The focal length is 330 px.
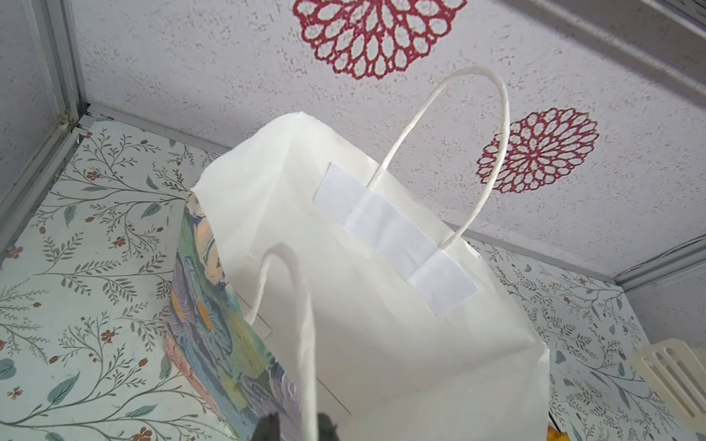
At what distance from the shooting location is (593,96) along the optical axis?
0.55 m

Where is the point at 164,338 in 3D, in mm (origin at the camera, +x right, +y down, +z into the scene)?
(-214, 125, 341)

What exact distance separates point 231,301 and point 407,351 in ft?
0.58

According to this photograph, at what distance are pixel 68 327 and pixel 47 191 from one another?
18.0cm

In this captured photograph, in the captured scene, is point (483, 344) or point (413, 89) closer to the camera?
point (483, 344)

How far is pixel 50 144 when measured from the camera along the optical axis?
0.42m

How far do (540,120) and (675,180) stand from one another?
300 millimetres

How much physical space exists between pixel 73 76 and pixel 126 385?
405 millimetres

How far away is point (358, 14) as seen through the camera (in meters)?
0.44

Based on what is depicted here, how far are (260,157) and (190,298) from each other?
0.318 feet

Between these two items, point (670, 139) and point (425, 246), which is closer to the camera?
point (425, 246)

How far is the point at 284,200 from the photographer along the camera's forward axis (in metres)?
0.26

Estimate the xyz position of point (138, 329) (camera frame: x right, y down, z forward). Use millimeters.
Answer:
(-240, 115, 334)

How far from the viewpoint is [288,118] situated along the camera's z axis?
0.21 metres

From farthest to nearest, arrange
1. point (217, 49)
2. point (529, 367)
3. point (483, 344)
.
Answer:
point (217, 49)
point (483, 344)
point (529, 367)

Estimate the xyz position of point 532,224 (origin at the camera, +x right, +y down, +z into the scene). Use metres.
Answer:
(0.361, 0.012, 0.756)

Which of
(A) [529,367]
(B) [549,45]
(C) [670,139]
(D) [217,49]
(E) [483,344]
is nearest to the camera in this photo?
(A) [529,367]

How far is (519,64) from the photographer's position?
0.50 m

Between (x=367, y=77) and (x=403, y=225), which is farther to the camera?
(x=367, y=77)

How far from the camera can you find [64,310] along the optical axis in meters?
0.31

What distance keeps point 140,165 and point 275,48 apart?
24.6 centimetres

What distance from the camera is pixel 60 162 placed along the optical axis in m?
0.40

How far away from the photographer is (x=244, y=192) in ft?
0.76
